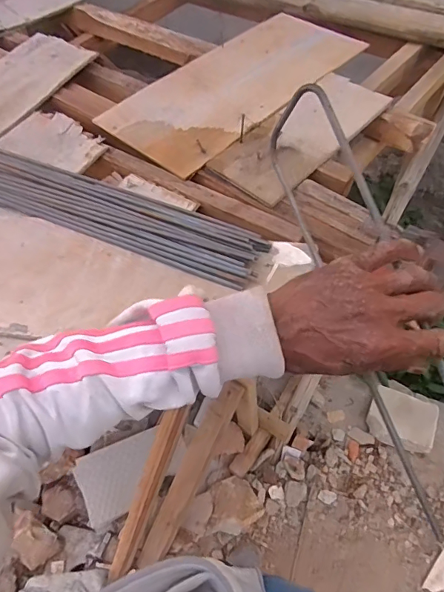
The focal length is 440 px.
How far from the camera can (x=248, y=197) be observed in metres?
0.730

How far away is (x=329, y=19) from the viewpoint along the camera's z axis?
3.826ft

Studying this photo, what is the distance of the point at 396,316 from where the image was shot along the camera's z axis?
12.33 inches

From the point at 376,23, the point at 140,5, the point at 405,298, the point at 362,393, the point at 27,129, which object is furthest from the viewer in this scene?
the point at 362,393

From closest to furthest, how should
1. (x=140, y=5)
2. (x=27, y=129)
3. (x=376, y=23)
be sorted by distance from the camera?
(x=27, y=129)
(x=376, y=23)
(x=140, y=5)

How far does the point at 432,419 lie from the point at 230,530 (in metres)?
0.730

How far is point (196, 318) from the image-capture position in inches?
12.23

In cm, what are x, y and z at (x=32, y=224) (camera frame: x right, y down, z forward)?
(-30.1, -11.4, 70.0)

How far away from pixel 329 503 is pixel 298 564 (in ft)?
0.648

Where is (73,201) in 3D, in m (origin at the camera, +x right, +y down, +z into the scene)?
(-0.246, -0.157, 0.732)

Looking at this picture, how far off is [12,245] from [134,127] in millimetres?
326

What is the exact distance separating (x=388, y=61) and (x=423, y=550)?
4.479ft

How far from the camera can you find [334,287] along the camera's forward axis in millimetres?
323

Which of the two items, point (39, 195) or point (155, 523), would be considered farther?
point (155, 523)

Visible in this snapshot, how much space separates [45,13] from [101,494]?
52.71 inches

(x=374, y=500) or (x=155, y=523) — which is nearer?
(x=155, y=523)

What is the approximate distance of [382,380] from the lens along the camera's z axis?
1604 millimetres

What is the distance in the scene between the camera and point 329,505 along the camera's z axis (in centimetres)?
136.1

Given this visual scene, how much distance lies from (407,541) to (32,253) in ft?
4.370

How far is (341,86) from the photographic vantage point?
2.937 ft

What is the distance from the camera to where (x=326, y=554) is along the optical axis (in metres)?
1.315

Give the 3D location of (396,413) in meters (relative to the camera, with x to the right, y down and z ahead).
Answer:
(0.581, 0.391, 1.453)

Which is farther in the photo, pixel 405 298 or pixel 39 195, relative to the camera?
pixel 39 195
